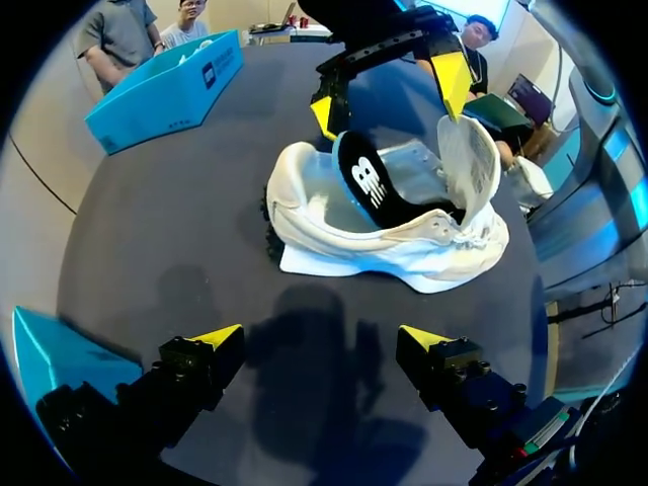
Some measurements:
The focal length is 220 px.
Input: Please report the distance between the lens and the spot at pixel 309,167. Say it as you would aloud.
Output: Fifteen centimetres.
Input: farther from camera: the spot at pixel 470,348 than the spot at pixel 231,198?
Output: No.
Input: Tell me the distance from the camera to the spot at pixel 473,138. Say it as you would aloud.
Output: Ten centimetres.
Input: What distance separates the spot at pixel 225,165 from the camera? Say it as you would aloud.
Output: Twenty-seven centimetres.
